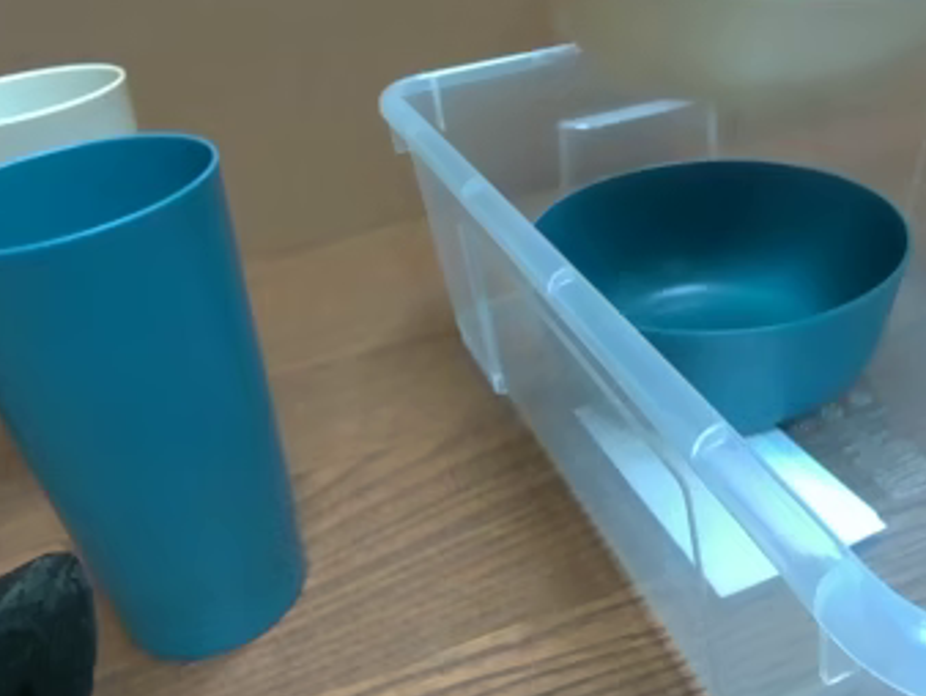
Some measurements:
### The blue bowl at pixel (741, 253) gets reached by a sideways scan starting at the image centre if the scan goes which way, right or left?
right

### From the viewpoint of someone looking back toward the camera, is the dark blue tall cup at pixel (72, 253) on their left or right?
right

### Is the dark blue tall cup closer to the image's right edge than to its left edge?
no

